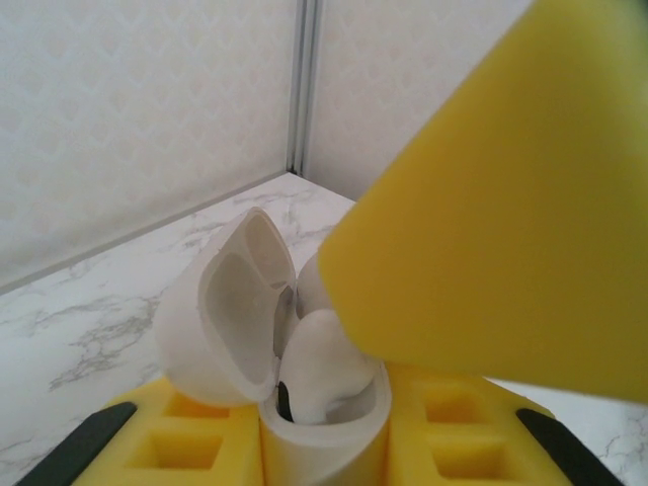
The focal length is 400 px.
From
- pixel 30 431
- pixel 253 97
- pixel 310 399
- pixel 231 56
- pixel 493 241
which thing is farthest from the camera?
pixel 253 97

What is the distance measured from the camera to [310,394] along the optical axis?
0.064m

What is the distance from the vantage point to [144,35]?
1.681ft

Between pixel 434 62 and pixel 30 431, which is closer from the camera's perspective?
pixel 30 431

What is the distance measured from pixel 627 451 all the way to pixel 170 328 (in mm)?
518

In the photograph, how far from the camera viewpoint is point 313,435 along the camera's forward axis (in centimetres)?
5.5

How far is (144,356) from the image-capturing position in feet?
1.389

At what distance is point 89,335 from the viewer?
43.8cm

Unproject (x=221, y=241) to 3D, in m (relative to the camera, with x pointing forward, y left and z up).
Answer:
(0.071, 0.018, 0.000)

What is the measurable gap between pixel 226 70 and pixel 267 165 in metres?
0.236

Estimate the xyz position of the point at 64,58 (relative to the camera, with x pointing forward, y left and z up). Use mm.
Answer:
(450, 297, 212)

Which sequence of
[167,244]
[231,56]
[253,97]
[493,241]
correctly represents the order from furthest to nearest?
[253,97] → [231,56] → [167,244] → [493,241]

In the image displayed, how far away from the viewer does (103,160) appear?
0.542 m

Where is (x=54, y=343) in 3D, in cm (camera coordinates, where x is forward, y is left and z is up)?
(42.3, 29.0, -11.0)

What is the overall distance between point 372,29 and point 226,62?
0.259 m

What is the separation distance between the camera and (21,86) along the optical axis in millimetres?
429

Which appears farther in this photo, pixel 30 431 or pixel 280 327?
pixel 30 431

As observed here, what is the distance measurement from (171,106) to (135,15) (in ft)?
0.422

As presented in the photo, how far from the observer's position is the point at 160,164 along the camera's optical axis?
62.1 centimetres

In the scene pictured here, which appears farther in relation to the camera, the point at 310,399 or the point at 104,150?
the point at 104,150

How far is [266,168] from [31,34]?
0.473 m

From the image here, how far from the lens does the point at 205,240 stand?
608 mm
